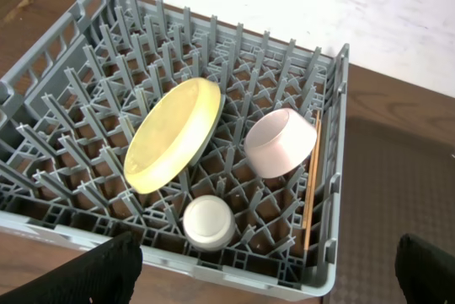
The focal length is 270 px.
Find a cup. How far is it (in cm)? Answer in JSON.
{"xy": [207, 221], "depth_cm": 32.6}
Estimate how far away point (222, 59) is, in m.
0.566
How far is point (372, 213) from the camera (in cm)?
48.6
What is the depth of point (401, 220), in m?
0.490
